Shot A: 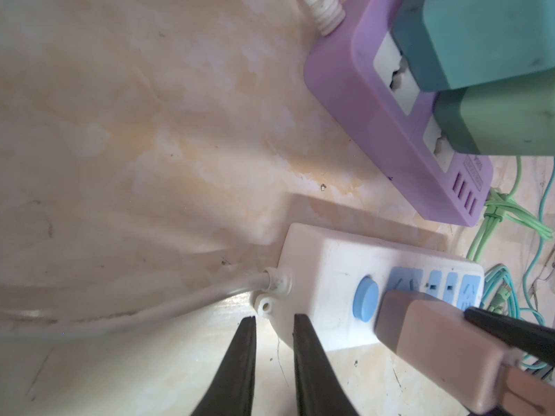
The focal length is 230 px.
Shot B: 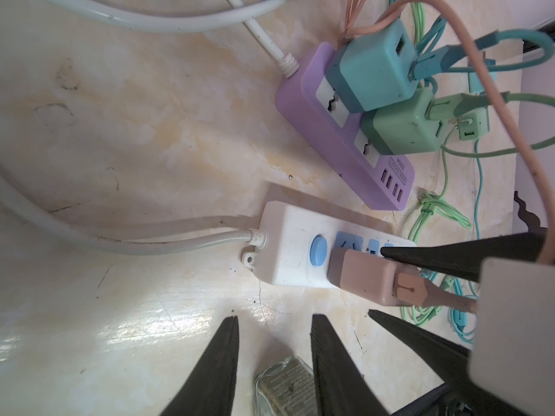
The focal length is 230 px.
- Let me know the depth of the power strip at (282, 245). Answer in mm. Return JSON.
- {"result_mm": 151}
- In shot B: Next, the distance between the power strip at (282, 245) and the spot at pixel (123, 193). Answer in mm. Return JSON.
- {"result_mm": 96}
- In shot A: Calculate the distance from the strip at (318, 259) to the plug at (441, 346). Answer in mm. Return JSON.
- {"result_mm": 60}
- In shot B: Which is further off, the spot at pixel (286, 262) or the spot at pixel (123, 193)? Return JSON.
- {"result": "spot at pixel (286, 262)"}
